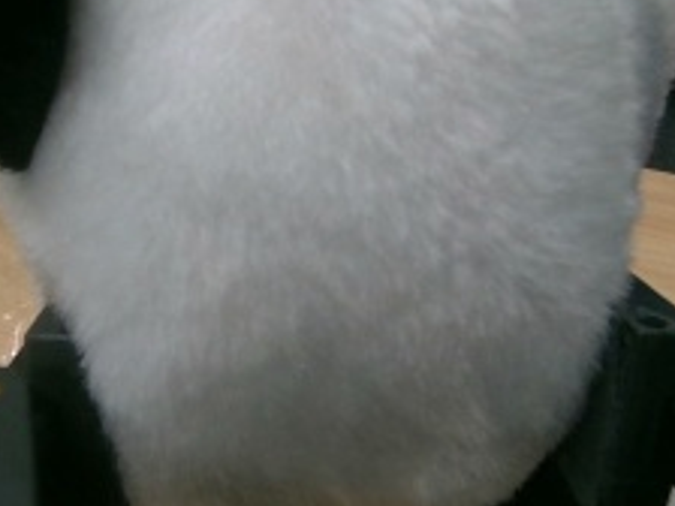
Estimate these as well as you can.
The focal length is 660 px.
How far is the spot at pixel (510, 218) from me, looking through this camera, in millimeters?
The depth of the spot at pixel (510, 218) is 62 mm.
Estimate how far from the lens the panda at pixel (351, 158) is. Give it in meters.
The panda at pixel (351, 158) has a depth from the camera of 0.058 m.
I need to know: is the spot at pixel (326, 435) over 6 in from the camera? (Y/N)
N
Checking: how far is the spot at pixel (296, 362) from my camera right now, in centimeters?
The camera is separated from the spot at pixel (296, 362) by 6.3 cm.
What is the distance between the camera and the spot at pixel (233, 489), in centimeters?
The distance from the camera to the spot at pixel (233, 489) is 7.1 cm.
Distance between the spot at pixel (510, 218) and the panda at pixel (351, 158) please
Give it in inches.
The 3D distance between the spot at pixel (510, 218) and the panda at pixel (351, 158) comes to 0.6 in.
